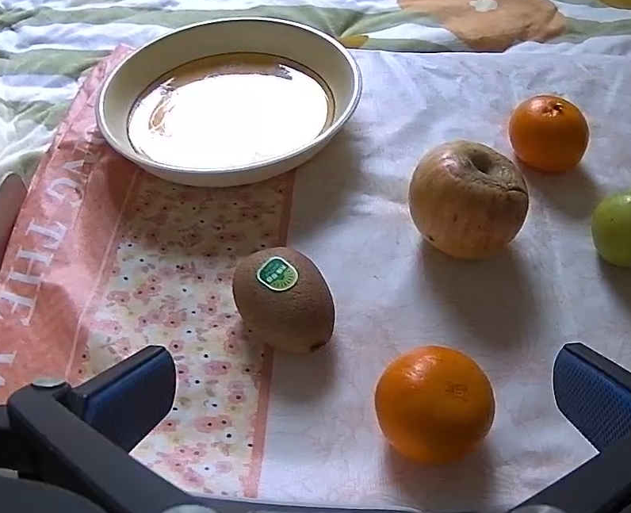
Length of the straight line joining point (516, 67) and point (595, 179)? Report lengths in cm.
Around 14.9cm.
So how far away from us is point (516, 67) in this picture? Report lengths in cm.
Around 49.7cm.
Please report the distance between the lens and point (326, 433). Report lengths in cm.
Around 29.2cm.
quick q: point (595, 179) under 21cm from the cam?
Nope.
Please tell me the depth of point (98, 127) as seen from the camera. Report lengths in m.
Around 0.394m.
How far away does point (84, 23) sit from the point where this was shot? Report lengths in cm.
Around 92.2cm.
